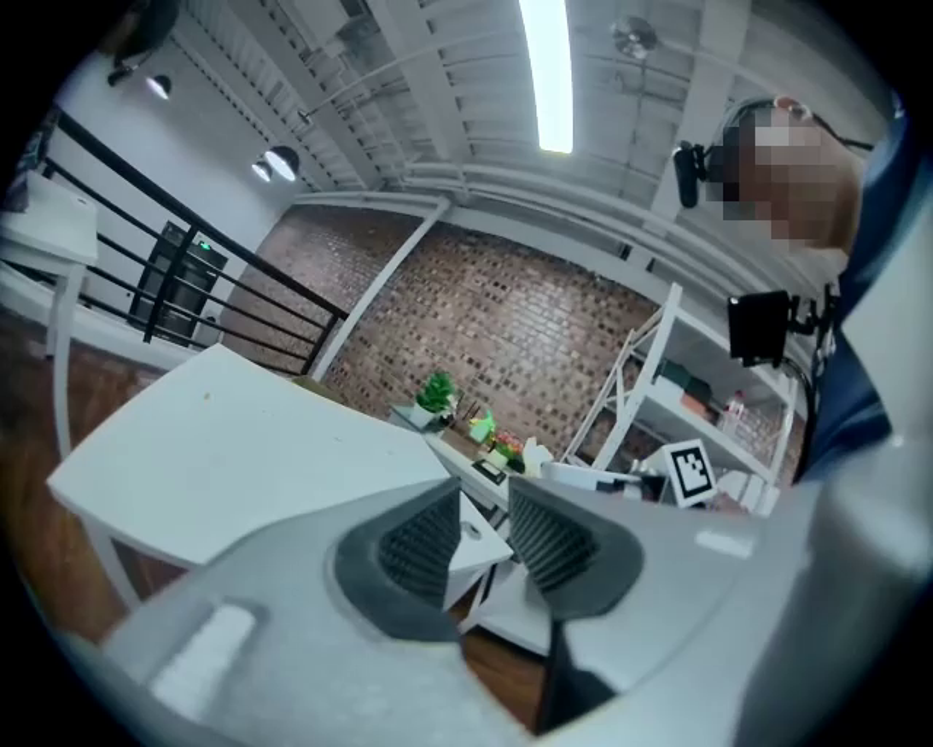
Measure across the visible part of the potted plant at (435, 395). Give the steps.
True size: about 27.1 cm
Edge pixels: (415, 423), (450, 376)
Size in pixels = sqrt((450 - 415)^2 + (423 - 376)^2) = 59 px
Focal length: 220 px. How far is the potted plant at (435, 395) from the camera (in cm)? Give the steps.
Distance from the camera = focal length * true size / size in pixels = 220 * 27.1 / 59 = 101.1 cm
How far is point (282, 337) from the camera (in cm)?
237.4
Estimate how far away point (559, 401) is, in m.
1.436
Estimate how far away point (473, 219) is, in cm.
201.8
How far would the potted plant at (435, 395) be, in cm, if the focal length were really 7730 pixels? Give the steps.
Distance from the camera = focal length * true size / size in pixels = 7730 * 27.1 / 59 = 3550.6 cm
